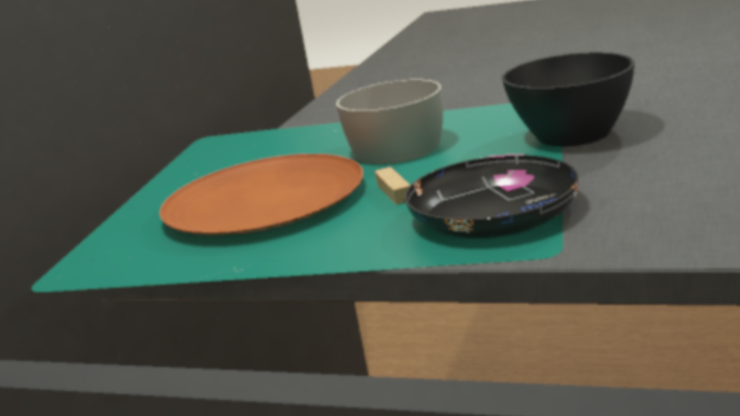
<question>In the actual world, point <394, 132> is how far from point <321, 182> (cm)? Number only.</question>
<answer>9</answer>
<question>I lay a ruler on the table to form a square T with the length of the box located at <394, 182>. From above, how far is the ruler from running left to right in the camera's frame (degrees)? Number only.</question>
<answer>12</answer>
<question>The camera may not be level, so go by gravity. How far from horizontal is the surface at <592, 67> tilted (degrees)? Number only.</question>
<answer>76</answer>
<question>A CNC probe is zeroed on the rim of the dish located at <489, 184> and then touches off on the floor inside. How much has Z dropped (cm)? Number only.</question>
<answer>2</answer>
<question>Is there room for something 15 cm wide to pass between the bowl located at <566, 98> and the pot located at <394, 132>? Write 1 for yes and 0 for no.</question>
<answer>0</answer>
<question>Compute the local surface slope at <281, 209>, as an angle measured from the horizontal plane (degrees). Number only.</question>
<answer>0</answer>
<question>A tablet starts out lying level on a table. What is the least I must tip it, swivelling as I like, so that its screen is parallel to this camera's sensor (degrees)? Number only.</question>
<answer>69</answer>
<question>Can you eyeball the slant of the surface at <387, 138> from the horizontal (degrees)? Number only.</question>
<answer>81</answer>
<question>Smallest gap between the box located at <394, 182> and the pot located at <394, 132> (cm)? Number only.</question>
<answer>5</answer>
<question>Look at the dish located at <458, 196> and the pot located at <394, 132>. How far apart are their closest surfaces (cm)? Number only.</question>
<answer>11</answer>
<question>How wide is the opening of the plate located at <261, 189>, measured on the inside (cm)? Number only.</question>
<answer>20</answer>
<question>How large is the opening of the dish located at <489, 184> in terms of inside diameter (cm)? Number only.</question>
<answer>15</answer>
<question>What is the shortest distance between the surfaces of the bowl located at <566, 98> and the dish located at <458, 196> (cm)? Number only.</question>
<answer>7</answer>
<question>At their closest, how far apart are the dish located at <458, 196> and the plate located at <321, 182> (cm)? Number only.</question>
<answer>7</answer>
